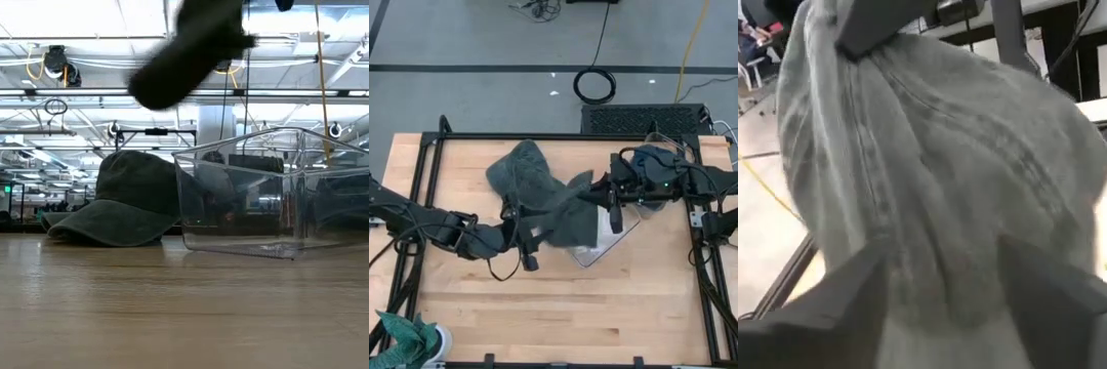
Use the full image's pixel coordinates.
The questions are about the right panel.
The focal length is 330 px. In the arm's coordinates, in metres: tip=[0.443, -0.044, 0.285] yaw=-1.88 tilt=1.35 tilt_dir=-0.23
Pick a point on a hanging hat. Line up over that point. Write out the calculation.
Hanging hat: pixel (937, 153)
Spot straight below the gripper: (939, 245)
Gap right in the image ≈ 0.006 m
Gap up in the image ≈ 0.020 m
Image right, in the arm's axes = (cos(yaw), sin(yaw)) = (cos(-1.88), sin(-1.88)) = (-0.304, -0.953)
Image up, in the arm's axes = (-sin(yaw), cos(yaw)) = (0.953, -0.304)
Move = gap right · image right + gap up · image up = 0.006 · (-0.304, -0.953) + 0.020 · (0.953, -0.304) = (0.017, -0.012) m
Target = tip + move = (0.443, -0.044) + (0.017, -0.012) = (0.460, -0.056) m
Length of the move = √(0.017² + (-0.012)²) = 0.021 m
Lined up before the move (within 0.02 m)? 0.021 ≥ 0.02, so no
